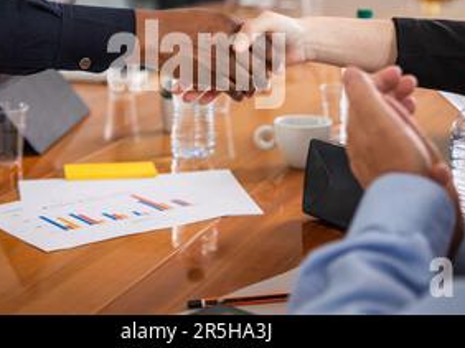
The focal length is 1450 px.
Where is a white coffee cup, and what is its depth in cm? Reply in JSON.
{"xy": [294, 136], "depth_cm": 183.1}
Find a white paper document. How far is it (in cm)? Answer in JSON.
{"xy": [117, 206], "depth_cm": 167.3}
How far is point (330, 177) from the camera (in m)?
1.60
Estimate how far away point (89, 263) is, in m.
1.50
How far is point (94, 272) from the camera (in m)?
1.48
